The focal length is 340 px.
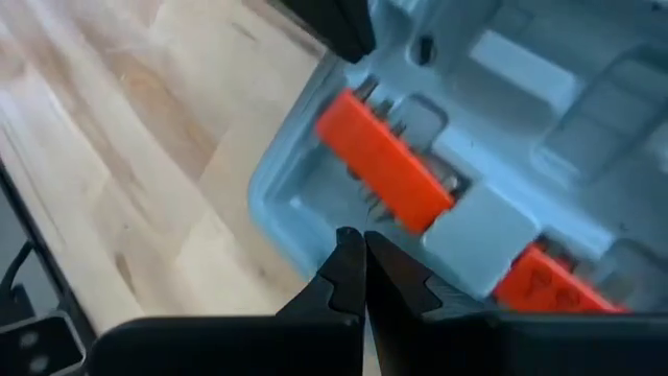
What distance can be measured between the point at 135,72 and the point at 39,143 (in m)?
0.13

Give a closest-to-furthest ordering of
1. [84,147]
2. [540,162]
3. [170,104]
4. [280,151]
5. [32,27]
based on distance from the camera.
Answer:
[540,162] < [280,151] < [170,104] < [84,147] < [32,27]

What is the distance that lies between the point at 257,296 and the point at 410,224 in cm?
9.1

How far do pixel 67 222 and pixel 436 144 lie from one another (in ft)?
0.88

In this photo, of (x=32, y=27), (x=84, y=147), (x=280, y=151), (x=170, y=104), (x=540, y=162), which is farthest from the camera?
(x=32, y=27)

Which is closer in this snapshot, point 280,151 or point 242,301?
point 280,151

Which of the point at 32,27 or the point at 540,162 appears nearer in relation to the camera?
the point at 540,162

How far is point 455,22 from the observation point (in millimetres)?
111

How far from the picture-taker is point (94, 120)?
0.23m

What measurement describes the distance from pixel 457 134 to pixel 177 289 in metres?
0.17

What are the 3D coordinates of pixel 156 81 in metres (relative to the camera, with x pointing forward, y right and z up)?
(0.195, -0.103, 0.062)

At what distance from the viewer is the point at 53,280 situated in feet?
0.83

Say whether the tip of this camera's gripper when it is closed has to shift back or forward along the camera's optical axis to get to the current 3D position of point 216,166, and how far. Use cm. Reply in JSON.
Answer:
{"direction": "forward", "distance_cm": 6.3}

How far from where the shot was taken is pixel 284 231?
5.00 inches

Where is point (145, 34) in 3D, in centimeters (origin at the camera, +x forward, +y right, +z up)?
(19.9, -11.2, 9.1)

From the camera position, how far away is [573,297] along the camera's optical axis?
89 mm

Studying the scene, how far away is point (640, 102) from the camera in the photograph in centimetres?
9.3

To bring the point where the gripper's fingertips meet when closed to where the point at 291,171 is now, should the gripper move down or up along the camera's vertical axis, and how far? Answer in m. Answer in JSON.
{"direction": "up", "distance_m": 0.025}

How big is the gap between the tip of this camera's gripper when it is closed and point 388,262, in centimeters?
3.0

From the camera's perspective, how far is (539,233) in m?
0.09

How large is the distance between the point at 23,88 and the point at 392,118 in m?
0.32

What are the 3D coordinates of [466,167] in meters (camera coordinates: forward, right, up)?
(0.103, 0.040, 0.006)

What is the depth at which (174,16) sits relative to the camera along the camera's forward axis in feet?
0.61

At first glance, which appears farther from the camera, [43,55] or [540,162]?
[43,55]

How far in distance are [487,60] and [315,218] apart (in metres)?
0.08

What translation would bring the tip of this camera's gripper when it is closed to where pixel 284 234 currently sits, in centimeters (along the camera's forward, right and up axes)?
(1.7, -2.9, 0.1)

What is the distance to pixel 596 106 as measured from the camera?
0.10 metres
